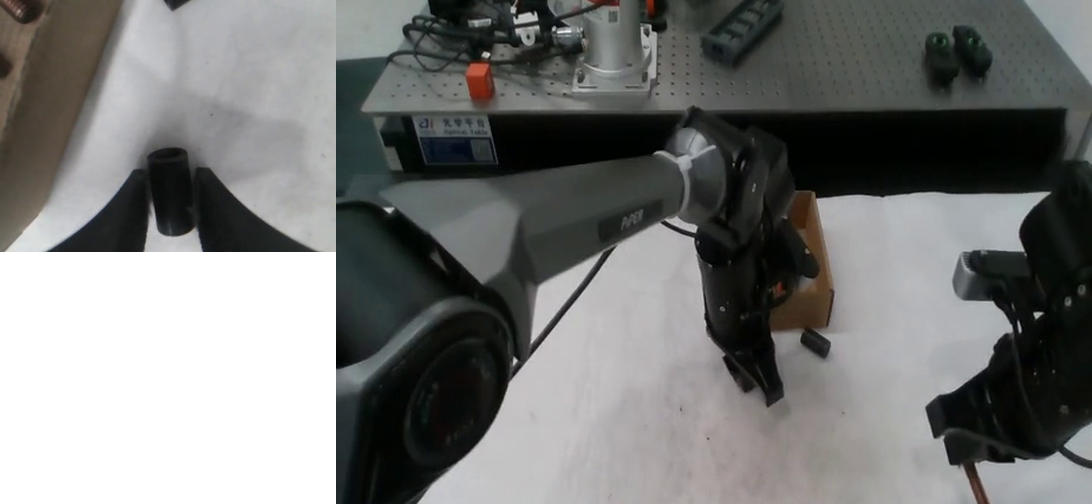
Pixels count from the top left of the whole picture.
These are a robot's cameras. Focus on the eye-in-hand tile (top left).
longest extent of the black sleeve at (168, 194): 3.7 cm
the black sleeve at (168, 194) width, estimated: 1.7 cm
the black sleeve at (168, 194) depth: 10.7 cm
